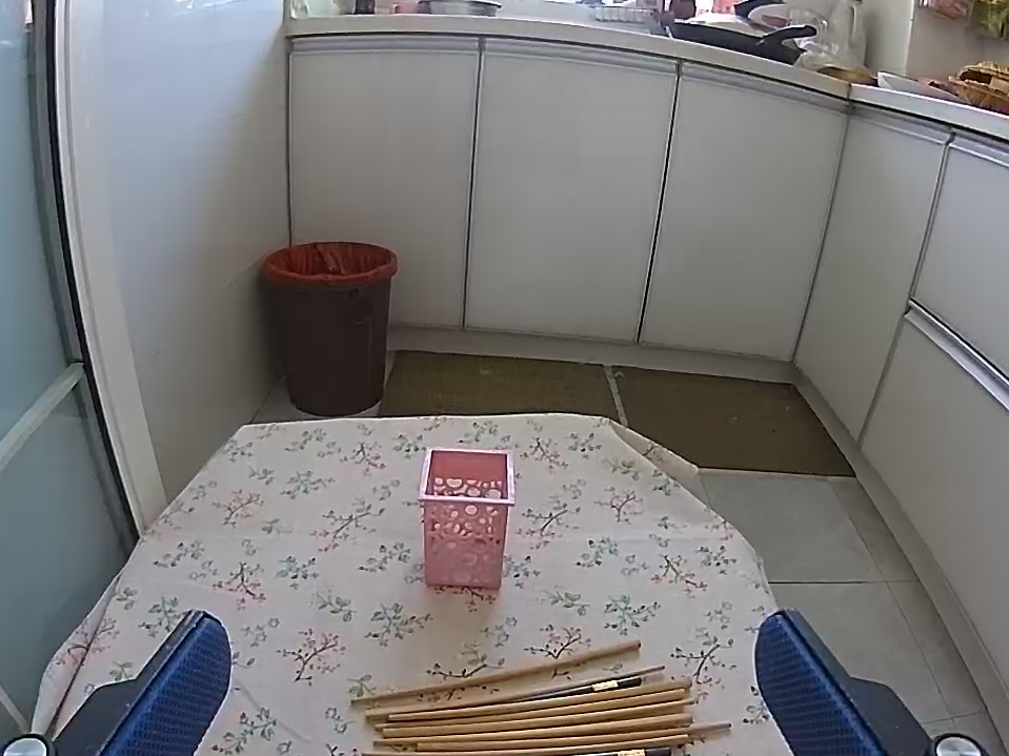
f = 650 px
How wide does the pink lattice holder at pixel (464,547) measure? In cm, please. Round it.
Around 7 cm.
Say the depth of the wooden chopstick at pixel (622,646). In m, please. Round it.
Around 0.51 m.
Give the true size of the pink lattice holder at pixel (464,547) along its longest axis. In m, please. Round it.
Around 0.12 m.
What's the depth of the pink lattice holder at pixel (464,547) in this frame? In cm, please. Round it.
Around 54 cm.
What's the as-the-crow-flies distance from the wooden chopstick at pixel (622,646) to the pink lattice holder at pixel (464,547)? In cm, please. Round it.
Around 16 cm.
